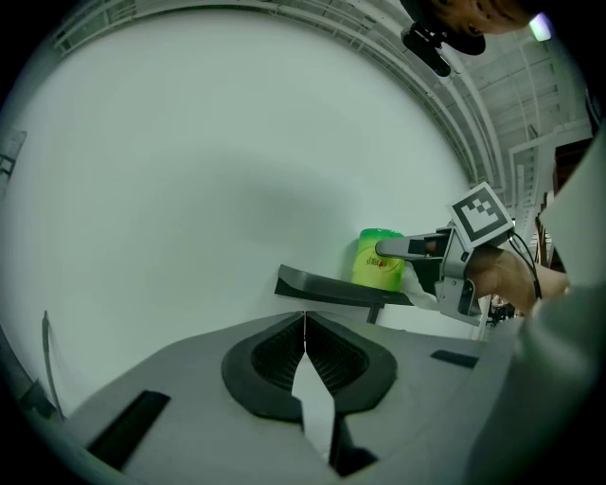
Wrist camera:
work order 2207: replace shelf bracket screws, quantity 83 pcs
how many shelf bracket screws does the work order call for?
83 pcs
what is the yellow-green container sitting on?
it's sitting on a dark ledge or shelf against the white wall.
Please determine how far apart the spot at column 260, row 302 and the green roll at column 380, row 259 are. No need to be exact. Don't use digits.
twenty-one centimetres
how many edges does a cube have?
a cube has 12 edges.
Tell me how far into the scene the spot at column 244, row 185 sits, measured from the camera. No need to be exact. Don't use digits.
twenty-two centimetres
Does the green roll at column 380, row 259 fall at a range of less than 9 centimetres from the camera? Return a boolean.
false
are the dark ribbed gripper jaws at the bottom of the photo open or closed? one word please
closed
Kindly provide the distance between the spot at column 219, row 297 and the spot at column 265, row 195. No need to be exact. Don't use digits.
eighteen centimetres
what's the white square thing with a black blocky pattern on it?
a fiducial marker tag
